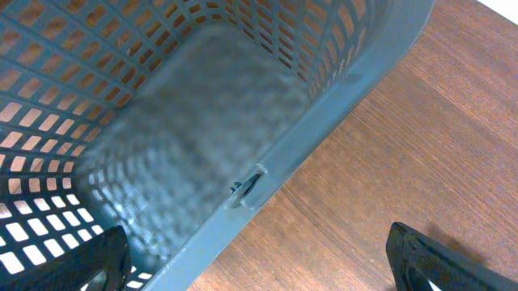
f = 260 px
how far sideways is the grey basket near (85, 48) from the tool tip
left: 0.206 m
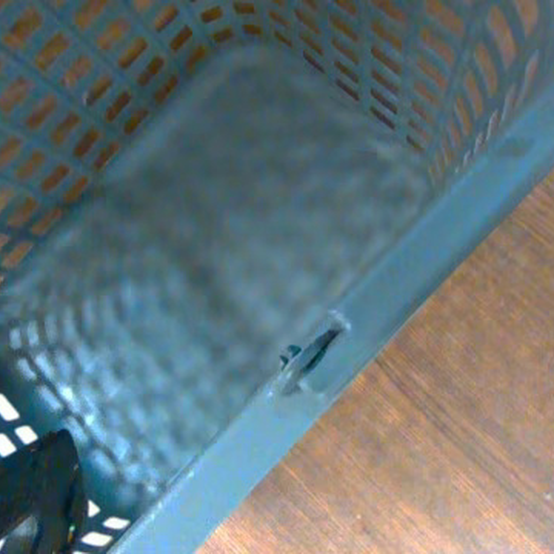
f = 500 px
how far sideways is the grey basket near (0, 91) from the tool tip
left: 0.204 m
